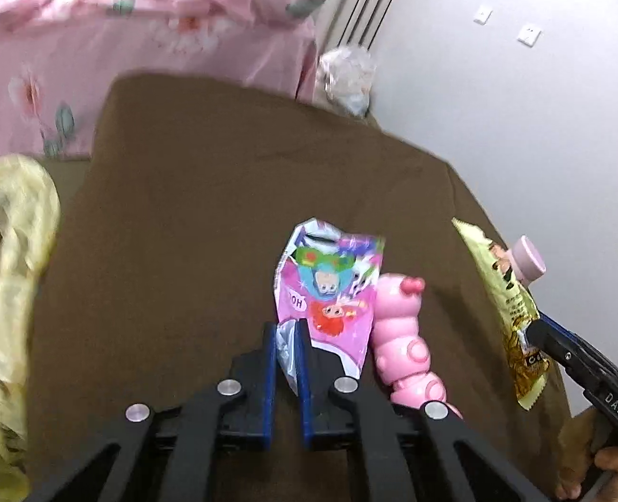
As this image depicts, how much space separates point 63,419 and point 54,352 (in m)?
0.03

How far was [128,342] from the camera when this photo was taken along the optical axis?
4.23 inches

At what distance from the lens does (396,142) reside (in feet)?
1.36

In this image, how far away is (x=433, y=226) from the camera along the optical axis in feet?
0.97

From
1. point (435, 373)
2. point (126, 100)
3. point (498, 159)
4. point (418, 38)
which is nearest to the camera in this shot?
point (435, 373)

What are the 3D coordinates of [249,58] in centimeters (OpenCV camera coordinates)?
(-7.6, -27.1, 34.0)

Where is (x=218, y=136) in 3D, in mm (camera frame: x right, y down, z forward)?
(-75, -98, 227)

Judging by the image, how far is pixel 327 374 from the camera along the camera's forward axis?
0.09 m

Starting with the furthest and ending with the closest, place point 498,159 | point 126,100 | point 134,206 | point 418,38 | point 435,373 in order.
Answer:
point 418,38 > point 498,159 > point 126,100 > point 435,373 > point 134,206

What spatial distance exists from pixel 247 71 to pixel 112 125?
238mm

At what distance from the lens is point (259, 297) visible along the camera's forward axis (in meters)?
0.15

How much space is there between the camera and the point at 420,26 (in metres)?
1.20

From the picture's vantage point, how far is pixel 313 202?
0.22m

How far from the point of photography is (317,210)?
219 millimetres

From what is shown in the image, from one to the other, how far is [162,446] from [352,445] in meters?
0.05

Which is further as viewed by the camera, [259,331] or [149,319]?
[259,331]

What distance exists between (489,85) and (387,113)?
2.494 ft

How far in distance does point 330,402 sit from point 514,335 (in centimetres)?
17.2

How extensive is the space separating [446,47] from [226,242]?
147.3 centimetres

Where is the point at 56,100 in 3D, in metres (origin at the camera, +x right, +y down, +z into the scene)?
(-0.409, -0.261, 0.297)

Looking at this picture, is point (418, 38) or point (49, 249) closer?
point (49, 249)

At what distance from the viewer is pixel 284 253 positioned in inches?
7.03

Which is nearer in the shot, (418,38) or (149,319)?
(149,319)
